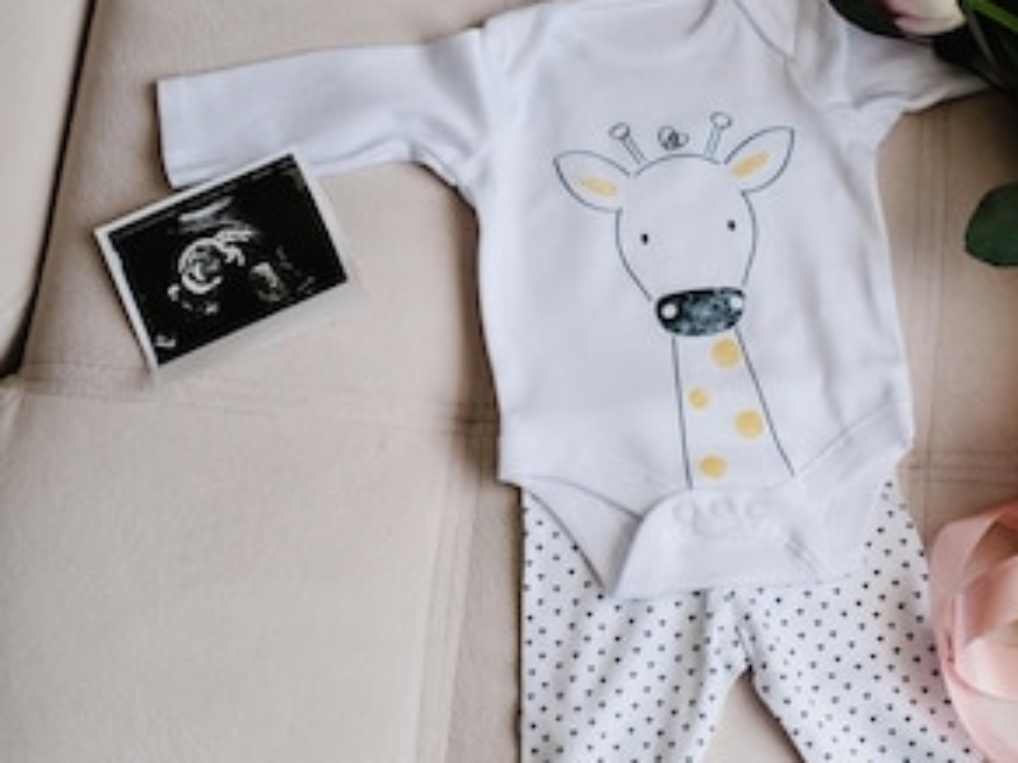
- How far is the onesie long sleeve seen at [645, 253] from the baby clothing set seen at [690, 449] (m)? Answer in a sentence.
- The 3D distance between the onesie long sleeve seen at [645, 253] and the baby clothing set seen at [690, 449] comes to 0.10 m.
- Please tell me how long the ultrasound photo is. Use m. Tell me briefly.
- Lengthwise, the ultrasound photo comes in at around 0.10 m.
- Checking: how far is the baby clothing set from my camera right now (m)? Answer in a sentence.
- Measured from the camera, the baby clothing set is 1.39 m away.
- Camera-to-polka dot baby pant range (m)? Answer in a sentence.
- Looking through the camera, the polka dot baby pant is about 1.35 m away.
